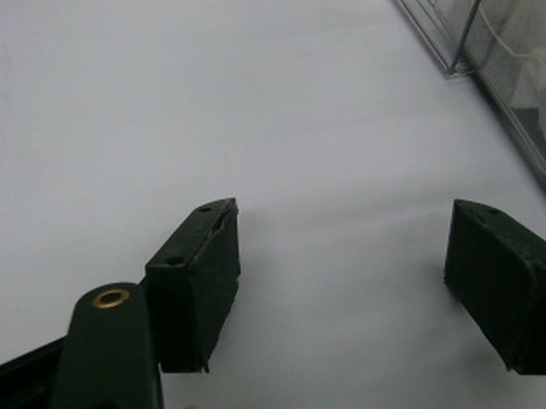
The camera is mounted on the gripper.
- the surface at 456,208 depth from viewpoint: 8.4 centimeters
- white sheet position in the image: 118,128
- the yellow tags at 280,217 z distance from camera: not visible
